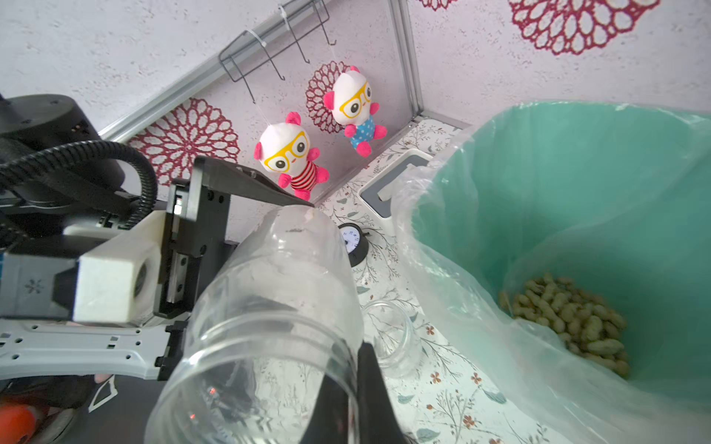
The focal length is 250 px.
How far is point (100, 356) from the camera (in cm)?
33.7
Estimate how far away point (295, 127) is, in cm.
56.9
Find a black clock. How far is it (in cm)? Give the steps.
Position in the image: (354, 238)
Opposite edges: (349, 223), (362, 261)
Apparent span = √((362 − 349)² + (261 − 223)²) = 40 px
True span ≈ 8.5 cm
Depth = focal length × true span / apparent span = 250 × 8.5 / 40 = 53.1 cm
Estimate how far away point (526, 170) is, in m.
0.299
